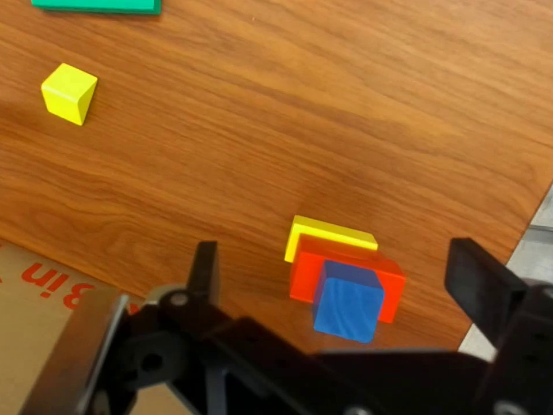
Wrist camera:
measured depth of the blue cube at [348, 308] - 0.212 m
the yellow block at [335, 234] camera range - 0.295 m
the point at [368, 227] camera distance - 0.321 m
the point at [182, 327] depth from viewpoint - 0.102 m
